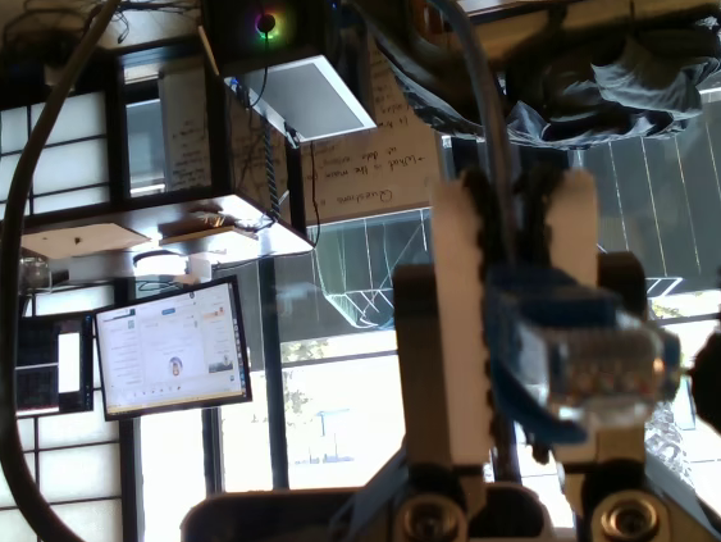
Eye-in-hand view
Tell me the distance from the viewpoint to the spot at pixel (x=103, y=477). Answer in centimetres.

254.4 centimetres

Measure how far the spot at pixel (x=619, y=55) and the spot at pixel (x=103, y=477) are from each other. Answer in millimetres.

1983 millimetres

